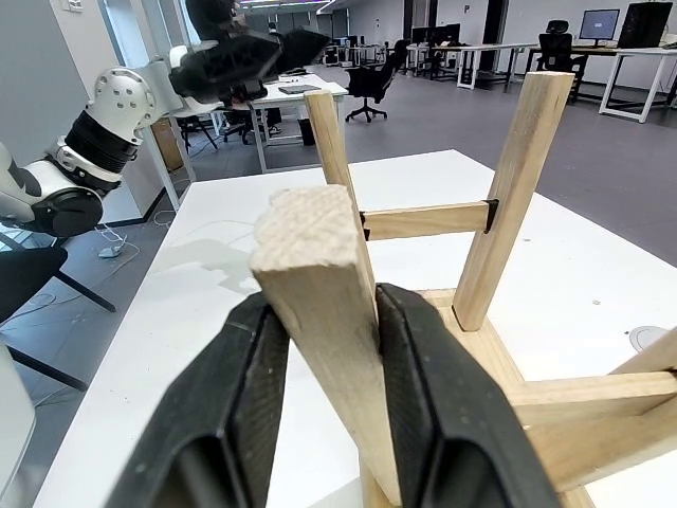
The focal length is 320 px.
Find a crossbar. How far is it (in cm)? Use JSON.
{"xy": [423, 221], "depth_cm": 20.2}
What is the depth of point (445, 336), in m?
0.071
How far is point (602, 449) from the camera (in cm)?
14.1
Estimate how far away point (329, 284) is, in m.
0.071
